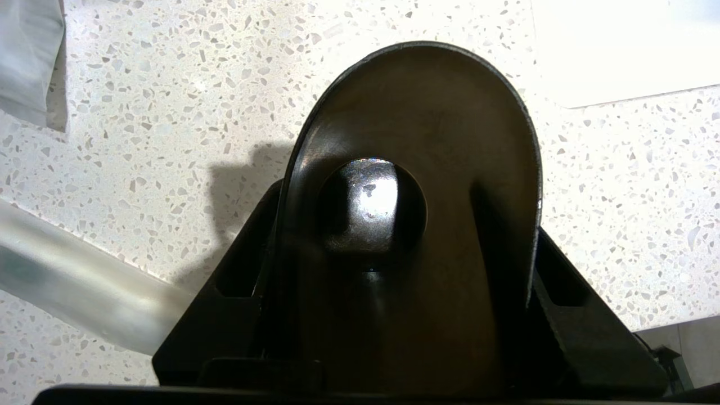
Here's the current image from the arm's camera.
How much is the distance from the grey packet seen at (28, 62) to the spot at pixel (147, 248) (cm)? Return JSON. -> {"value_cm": 9}
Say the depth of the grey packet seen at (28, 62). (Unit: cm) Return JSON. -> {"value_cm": 16}
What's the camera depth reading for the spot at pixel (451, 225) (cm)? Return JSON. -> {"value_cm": 10}
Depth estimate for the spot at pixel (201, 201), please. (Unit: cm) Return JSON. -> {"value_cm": 18}
